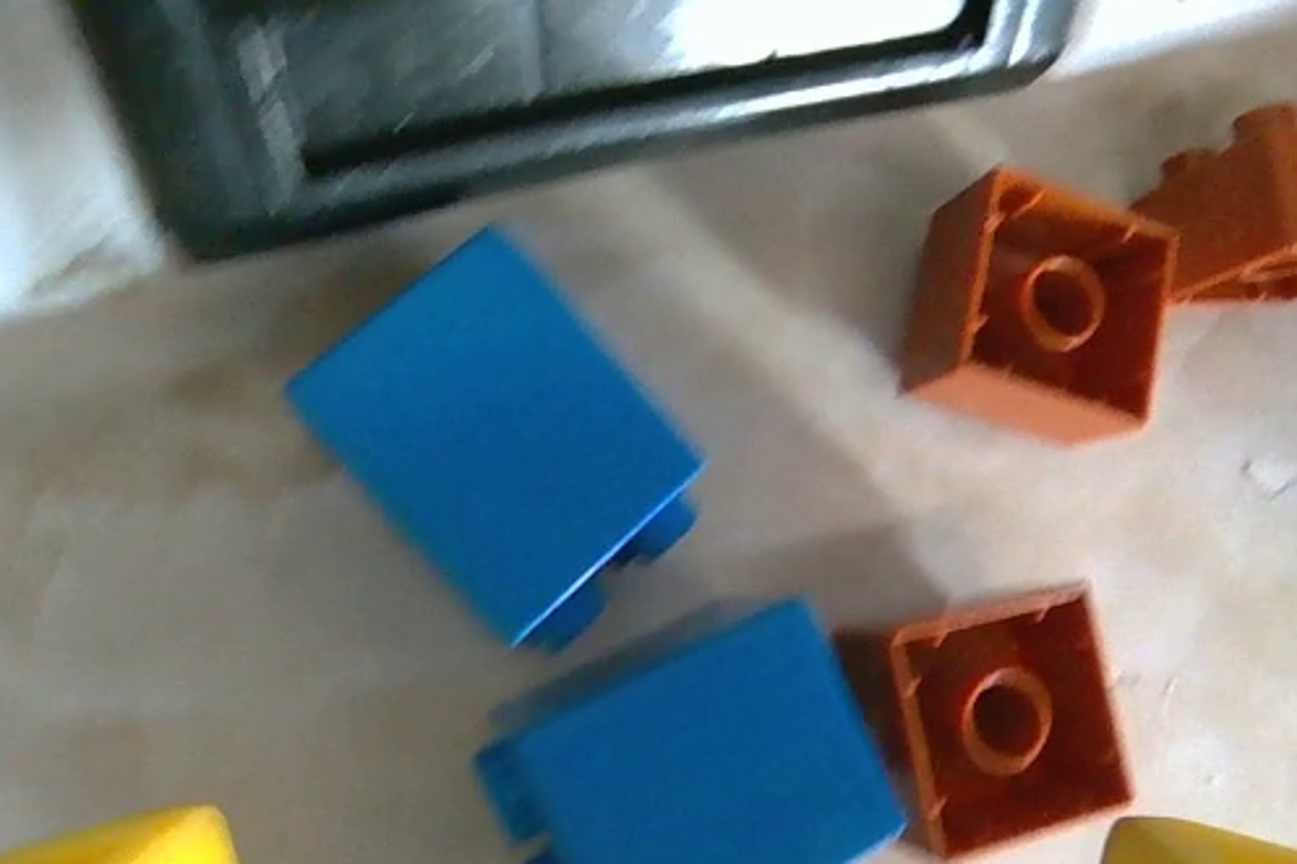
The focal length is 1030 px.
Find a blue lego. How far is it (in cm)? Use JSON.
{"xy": [476, 405], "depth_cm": 11.7}
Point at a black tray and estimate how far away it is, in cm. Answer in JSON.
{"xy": [319, 71], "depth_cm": 10.8}
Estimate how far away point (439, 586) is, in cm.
14.5
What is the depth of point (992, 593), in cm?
16.6
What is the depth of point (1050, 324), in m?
0.155
